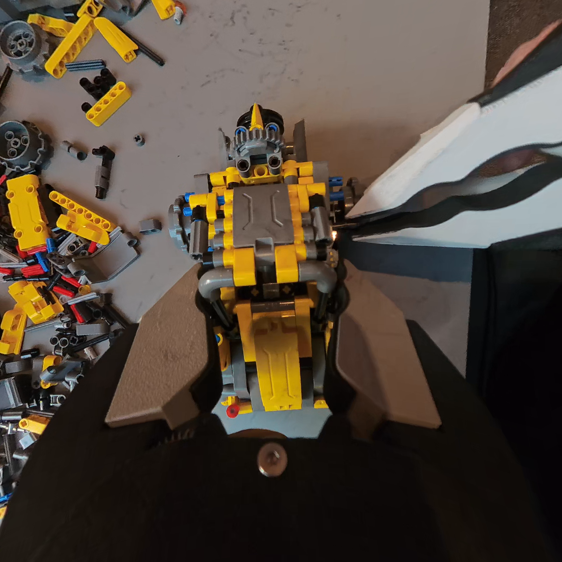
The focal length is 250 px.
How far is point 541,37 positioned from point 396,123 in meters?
0.08

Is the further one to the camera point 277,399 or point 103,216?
point 103,216

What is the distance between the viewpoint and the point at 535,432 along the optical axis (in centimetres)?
23.2

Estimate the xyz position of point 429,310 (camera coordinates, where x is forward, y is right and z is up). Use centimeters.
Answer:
(18.2, 10.6, -2.2)

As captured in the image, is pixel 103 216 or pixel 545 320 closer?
pixel 103 216

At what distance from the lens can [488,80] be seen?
86.9cm

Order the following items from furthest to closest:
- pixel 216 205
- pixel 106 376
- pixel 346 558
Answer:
pixel 216 205 > pixel 106 376 > pixel 346 558

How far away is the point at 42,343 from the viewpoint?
0.19 m

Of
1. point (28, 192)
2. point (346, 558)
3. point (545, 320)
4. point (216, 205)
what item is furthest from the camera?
point (545, 320)

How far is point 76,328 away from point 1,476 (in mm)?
121

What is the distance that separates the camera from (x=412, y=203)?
12.6 cm

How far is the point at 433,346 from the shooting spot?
81 mm

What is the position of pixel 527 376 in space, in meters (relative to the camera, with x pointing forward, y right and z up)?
(0.251, 0.243, -0.096)

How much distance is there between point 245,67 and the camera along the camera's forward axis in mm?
198

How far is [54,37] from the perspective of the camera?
20.2 centimetres

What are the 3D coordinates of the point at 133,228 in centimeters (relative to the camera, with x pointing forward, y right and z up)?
(19.3, -11.6, 4.1)

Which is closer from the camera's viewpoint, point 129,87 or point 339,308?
point 339,308

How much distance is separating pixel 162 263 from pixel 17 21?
0.21m

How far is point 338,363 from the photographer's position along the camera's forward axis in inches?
2.91

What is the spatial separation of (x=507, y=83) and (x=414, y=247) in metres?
0.10

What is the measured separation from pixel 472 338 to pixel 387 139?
0.758 feet

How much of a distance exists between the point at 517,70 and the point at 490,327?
0.27 m

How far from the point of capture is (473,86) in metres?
0.19
